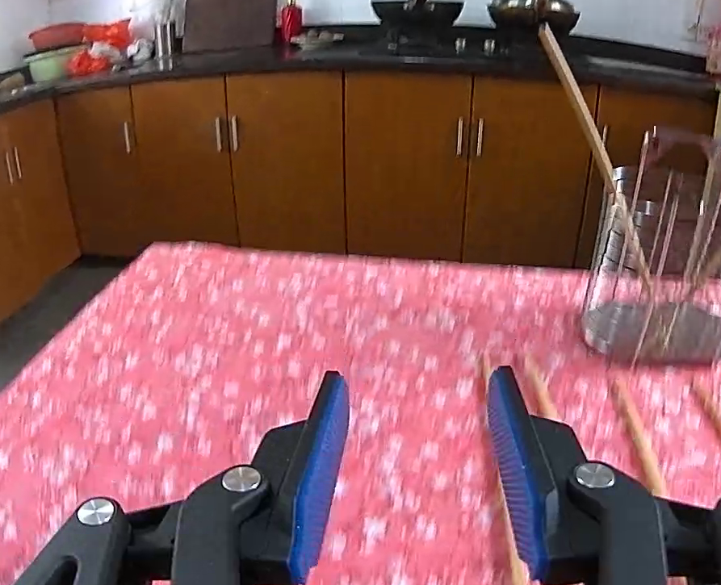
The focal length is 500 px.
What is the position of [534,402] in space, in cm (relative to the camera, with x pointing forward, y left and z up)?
(31.5, -11.5, -7.5)

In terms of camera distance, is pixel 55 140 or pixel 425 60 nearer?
pixel 425 60

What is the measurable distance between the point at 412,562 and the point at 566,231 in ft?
4.71

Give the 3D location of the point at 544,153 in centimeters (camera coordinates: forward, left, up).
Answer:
(135.3, -53.6, 40.7)

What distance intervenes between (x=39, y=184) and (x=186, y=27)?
869 mm

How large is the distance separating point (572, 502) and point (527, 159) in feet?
4.72

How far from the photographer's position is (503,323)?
39.6 cm

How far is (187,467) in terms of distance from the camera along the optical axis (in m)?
0.27

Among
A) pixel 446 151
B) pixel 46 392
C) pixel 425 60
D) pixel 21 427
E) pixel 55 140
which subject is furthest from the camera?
pixel 55 140

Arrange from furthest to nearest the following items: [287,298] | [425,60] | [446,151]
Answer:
[446,151]
[425,60]
[287,298]

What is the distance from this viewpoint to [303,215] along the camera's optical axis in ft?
5.21

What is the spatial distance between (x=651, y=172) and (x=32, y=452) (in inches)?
19.17

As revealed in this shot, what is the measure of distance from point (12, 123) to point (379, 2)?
1.31 metres

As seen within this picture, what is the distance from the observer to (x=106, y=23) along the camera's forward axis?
1760mm

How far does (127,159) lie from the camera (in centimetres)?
157.9

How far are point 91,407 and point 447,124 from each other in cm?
126.9

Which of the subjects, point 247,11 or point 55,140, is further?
point 247,11

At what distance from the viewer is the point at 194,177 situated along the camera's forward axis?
1575 mm

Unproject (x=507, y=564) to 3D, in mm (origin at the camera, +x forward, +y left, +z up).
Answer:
(213, -68, -137)

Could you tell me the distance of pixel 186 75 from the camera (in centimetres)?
140.4

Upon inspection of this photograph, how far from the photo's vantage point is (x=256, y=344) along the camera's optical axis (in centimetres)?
38.1

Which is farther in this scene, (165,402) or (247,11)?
(247,11)

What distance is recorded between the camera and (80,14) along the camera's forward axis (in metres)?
1.86
